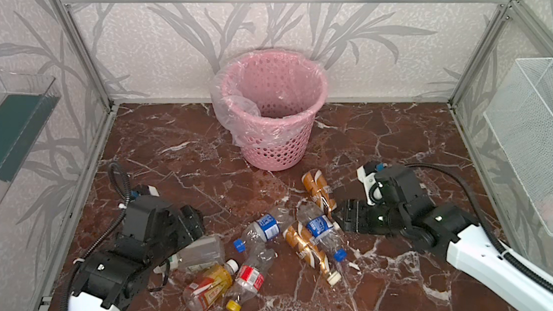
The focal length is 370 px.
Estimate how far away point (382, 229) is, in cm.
68.7
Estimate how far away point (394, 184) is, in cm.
62.8
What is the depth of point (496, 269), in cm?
49.2
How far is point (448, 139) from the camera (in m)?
1.149
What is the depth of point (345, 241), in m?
0.926
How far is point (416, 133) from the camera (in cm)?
116.4
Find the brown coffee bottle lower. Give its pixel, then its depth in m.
(295, 234), 0.873 m
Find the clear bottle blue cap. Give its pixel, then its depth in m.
(266, 228), 0.891 m
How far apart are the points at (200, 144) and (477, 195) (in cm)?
81.0
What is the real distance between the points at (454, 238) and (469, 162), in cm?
64.9
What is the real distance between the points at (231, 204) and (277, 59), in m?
0.417
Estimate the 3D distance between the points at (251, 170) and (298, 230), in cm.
25.5
